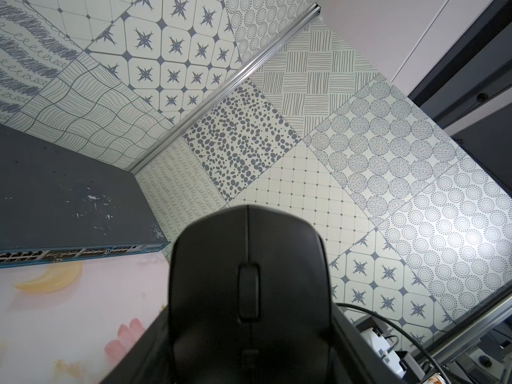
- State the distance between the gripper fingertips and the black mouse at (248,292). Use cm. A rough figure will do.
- 3 centimetres away.
